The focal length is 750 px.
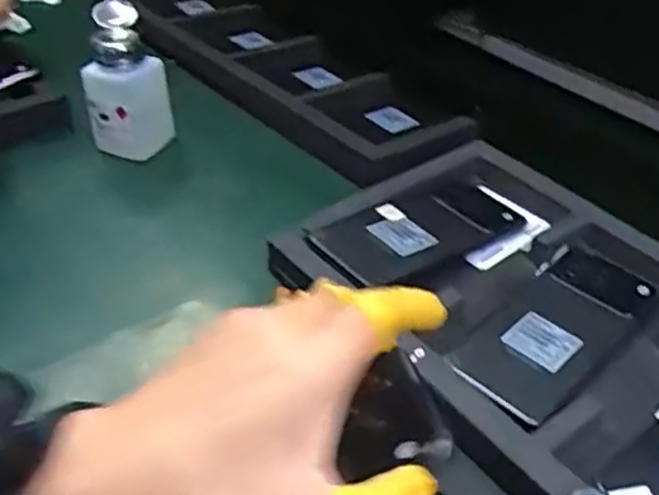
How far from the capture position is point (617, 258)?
0.526 meters

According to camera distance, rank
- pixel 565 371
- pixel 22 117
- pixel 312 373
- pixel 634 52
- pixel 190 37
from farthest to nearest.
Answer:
pixel 634 52 → pixel 190 37 → pixel 22 117 → pixel 565 371 → pixel 312 373

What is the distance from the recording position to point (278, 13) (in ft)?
3.623

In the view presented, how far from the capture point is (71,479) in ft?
0.867

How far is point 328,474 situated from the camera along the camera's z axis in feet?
0.891

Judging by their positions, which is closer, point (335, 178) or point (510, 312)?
point (510, 312)

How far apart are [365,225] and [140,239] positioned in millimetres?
203

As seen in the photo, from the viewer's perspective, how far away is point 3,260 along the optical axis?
24.67 inches

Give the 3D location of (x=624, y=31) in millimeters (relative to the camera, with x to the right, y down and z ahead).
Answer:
(513, -377, 1267)

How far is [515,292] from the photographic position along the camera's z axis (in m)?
0.504

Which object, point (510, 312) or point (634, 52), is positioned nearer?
point (510, 312)

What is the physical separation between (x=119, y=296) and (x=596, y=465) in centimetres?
42.4

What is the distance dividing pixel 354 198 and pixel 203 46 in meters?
0.339

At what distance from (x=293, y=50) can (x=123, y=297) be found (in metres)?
0.332

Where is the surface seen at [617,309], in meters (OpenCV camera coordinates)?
(0.194, 0.041, 0.490)

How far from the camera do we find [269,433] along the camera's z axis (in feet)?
0.878

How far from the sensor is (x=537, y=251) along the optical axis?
1.762ft

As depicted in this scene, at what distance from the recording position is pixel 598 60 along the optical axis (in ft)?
4.308

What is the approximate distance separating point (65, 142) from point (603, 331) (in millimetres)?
480

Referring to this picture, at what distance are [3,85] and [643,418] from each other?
60.0 centimetres

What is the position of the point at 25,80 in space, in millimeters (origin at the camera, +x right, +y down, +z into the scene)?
(-274, -151, 698)

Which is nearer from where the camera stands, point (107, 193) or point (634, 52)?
point (107, 193)

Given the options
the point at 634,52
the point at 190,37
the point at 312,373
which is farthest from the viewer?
the point at 634,52
